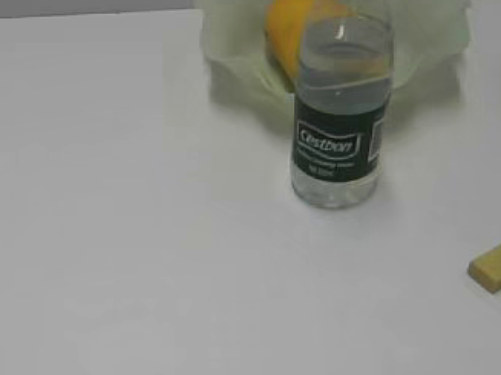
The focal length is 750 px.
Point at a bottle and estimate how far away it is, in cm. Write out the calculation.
Location: (345, 43)
Edge pixels: (296, 78), (391, 83)
Size in pixels = sqrt((391 - 296)^2 + (83 - 78)^2) = 95 px
Real size: about 5.6 cm
Distance from the camera = focal length * real size / size in pixels = 750 * 5.6 / 95 = 44.2 cm
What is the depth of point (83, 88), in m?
0.609
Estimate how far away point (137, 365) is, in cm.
42.4
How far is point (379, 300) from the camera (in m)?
0.451
